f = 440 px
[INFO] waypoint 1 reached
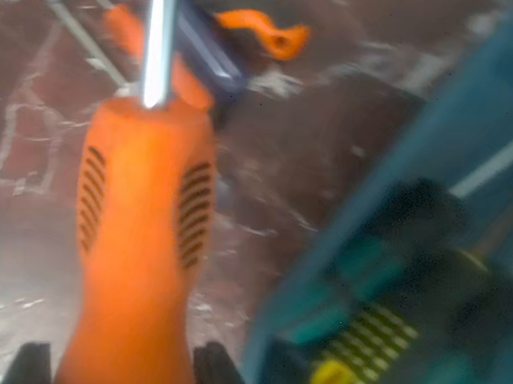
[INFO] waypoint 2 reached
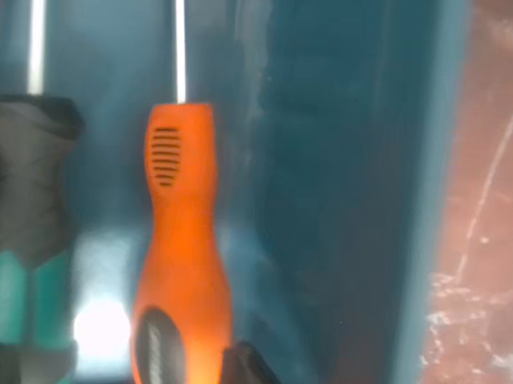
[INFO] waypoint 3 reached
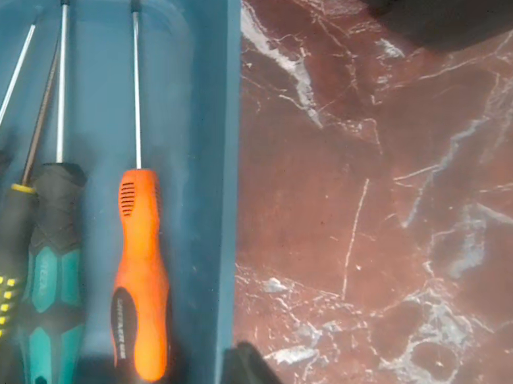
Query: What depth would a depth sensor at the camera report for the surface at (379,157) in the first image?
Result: 25.5cm
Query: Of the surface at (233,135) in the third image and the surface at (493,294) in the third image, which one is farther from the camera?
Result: The surface at (493,294) in the third image
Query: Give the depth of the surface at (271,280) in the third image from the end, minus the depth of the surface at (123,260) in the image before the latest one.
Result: 9.8cm
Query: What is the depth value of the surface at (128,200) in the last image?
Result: 22.2cm
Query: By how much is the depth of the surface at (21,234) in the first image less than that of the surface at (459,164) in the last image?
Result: 5.8cm
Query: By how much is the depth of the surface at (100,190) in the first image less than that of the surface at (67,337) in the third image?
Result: 12.2cm
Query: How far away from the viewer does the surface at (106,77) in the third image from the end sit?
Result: 23.4cm
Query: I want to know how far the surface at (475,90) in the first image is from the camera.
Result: 25.6cm
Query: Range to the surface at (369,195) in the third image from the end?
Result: 18.5cm
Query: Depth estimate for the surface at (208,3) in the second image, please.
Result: 14.0cm
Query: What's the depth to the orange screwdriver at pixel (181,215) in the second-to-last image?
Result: 13.1cm
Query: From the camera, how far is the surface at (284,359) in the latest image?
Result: 25.9cm
